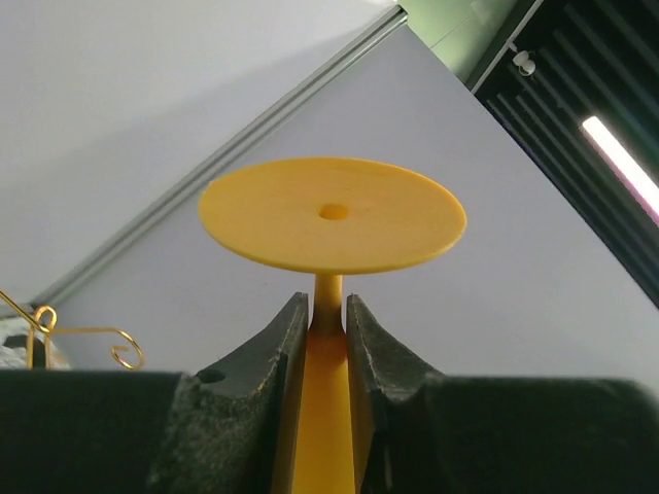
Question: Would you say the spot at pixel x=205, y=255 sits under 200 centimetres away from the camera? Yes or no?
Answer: yes

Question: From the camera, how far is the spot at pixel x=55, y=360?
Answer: ~72.5 centimetres

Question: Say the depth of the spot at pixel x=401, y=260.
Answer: ~10.0 centimetres

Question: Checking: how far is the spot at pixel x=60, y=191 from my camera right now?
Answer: ~57.0 centimetres

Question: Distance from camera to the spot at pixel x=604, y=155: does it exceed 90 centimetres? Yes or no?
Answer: yes

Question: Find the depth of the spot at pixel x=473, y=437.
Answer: ~3.1 centimetres

